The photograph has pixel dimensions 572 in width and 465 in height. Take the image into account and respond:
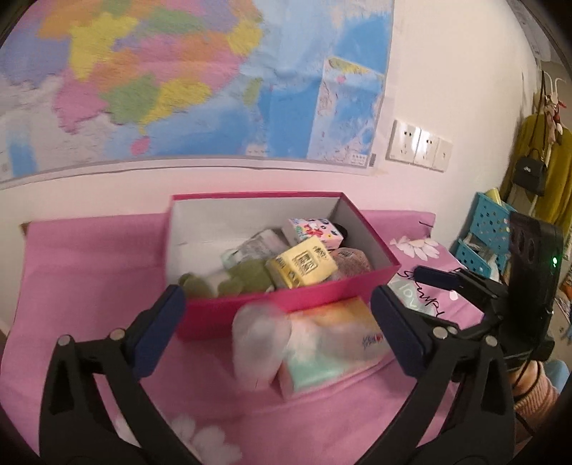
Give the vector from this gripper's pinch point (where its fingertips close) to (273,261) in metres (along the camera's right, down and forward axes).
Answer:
(-0.004, 0.005, 0.110)

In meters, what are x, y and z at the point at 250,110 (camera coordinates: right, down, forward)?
(-0.039, -0.169, 0.292)

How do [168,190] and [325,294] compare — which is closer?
[325,294]

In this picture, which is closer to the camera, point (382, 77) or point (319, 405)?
point (319, 405)

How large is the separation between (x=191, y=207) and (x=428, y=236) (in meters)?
0.629

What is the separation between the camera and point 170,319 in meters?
0.086

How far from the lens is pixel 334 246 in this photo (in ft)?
1.045

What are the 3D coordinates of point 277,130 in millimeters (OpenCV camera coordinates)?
(0, -146, 321)

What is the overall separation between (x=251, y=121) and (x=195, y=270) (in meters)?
0.238

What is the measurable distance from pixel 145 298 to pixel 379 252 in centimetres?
34.0

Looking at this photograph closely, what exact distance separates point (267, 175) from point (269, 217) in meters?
0.071

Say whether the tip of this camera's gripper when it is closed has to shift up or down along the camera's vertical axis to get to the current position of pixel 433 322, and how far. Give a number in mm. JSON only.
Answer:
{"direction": "down", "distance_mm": 29}

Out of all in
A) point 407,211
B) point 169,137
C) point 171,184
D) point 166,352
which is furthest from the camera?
point 407,211

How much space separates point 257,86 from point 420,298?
44.8 cm

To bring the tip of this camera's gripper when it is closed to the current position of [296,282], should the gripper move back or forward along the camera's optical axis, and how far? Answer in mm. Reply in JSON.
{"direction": "forward", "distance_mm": 98}

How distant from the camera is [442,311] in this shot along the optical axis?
0.294 metres

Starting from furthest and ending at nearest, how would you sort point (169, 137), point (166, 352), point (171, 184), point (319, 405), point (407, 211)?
point (407, 211) > point (171, 184) > point (169, 137) > point (166, 352) > point (319, 405)

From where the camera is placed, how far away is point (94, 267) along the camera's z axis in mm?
275

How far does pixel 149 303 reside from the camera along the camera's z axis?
0.251 meters

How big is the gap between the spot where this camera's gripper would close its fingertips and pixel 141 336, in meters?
0.085

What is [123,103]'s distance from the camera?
0.225 meters

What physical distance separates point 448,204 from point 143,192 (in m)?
0.815

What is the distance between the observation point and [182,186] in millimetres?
331

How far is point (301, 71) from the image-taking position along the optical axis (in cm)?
27.2

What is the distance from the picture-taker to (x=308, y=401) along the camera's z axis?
0.178 m

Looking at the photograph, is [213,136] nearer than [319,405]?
No

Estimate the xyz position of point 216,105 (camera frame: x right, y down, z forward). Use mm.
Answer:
(-86, -171, 274)
